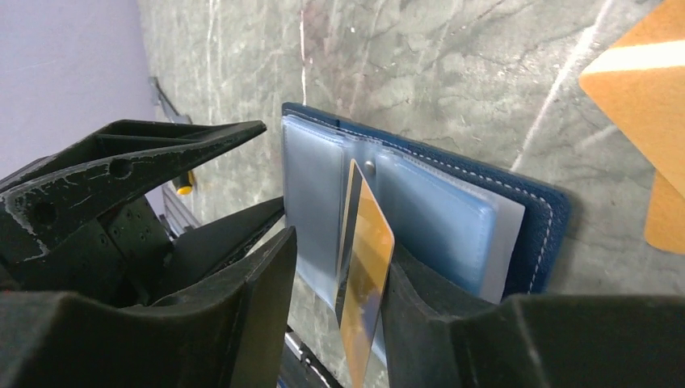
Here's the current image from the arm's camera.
<question>Please report the distance between the fingertips and the orange-gold card near (367, 238).</question>
<answer>22 mm</answer>
